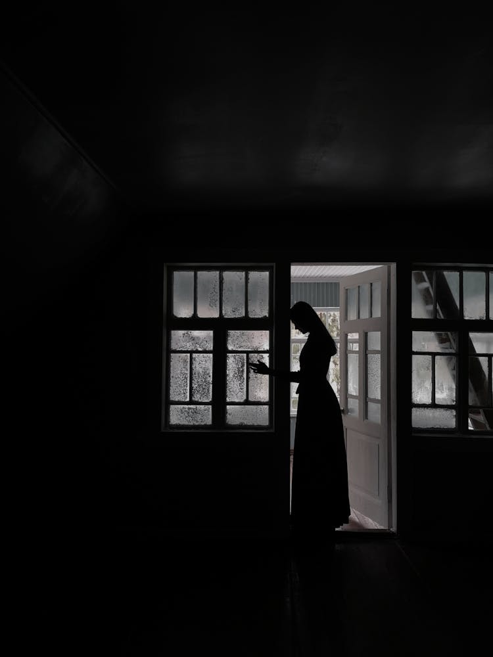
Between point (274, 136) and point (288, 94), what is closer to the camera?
point (288, 94)

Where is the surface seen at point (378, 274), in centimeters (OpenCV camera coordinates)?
(113, -46, 399)

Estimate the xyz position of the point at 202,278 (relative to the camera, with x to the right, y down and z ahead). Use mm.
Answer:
(-370, -420, 3965)

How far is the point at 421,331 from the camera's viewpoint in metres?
3.86

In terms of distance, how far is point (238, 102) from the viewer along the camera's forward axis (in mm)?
2064

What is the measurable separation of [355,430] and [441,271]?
5.27ft

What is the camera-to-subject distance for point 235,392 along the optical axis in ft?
12.8

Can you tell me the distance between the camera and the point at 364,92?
6.50 feet

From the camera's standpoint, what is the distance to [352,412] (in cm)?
445

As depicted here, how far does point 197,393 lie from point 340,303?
172 centimetres

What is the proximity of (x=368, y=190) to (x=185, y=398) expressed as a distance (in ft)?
7.09

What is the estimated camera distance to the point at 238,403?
389 cm

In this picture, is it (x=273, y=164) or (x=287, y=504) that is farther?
(x=287, y=504)

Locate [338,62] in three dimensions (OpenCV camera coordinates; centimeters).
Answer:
(34, -99, 175)

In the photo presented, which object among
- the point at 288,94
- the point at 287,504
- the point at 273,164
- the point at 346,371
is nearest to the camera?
the point at 288,94

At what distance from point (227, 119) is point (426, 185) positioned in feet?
5.28

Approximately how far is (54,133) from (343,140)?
4.83 feet

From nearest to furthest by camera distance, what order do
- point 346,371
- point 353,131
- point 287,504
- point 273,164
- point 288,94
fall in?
point 288,94
point 353,131
point 273,164
point 287,504
point 346,371

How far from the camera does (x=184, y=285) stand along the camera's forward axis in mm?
3965

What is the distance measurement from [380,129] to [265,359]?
6.80ft

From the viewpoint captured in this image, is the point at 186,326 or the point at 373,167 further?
the point at 186,326

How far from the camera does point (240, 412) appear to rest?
154 inches

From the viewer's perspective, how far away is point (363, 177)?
3.03 meters
